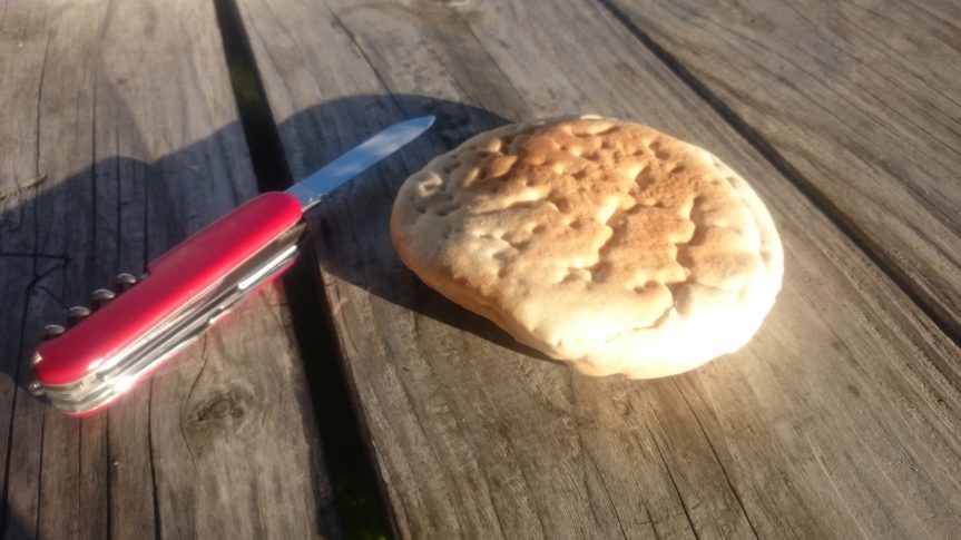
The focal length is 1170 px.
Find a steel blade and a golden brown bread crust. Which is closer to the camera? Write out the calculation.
Steel blade: pixel (358, 160), depth ≈ 36.6 cm
Golden brown bread crust: pixel (595, 244), depth ≈ 31.0 cm
Compare the depths: 31.0 < 36.6
Closer: golden brown bread crust
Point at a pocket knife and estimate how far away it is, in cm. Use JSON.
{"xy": [189, 286], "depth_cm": 30.7}
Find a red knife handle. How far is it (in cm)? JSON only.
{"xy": [167, 291], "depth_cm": 30.4}
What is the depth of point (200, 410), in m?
0.308
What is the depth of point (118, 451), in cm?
29.9
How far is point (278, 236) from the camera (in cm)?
32.9
